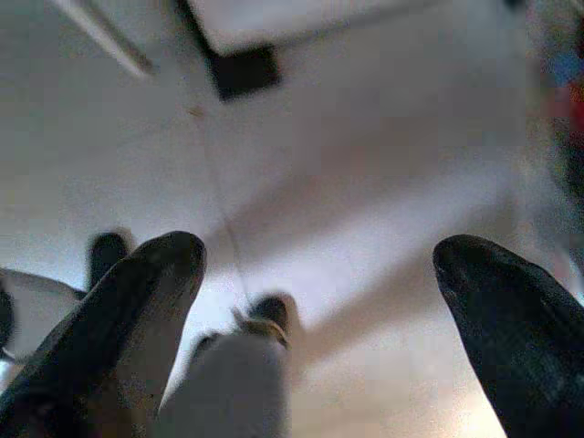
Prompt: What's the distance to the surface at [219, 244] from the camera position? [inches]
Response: 25 in

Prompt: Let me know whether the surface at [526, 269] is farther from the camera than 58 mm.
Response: Yes

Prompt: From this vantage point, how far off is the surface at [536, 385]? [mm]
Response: 64 mm

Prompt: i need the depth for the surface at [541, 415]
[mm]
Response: 63 mm

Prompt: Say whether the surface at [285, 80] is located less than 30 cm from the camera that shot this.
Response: No

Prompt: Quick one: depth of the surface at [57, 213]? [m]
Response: 0.67 m

